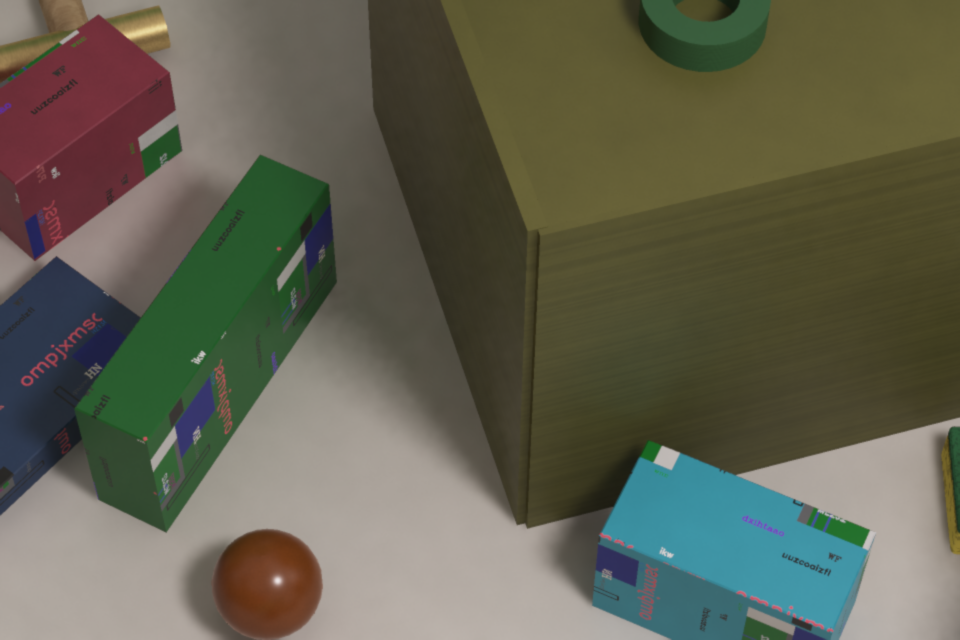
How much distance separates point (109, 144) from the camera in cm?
133.7

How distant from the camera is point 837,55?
1.09 m

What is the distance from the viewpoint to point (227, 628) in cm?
122.4

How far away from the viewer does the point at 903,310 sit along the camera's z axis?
1.18 meters

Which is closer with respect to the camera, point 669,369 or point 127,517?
point 669,369

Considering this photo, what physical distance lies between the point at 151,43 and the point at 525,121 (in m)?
0.42

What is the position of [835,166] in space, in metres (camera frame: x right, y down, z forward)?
(0.160, -0.069, 1.060)

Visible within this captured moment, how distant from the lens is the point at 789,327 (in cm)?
116.5

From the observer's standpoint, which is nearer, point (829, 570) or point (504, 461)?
point (829, 570)

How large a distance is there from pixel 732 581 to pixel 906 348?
0.530 feet

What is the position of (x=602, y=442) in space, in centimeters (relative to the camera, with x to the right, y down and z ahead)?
(6.3, 6.3, 120.5)

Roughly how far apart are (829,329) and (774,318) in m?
0.04

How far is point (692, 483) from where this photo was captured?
46.64 inches

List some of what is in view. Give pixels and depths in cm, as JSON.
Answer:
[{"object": "ball", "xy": [267, 584], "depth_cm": 117.9}]

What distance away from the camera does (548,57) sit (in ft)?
3.59

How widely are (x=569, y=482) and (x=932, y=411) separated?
210 millimetres

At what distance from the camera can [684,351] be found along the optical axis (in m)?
1.15

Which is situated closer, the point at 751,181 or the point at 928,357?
the point at 751,181
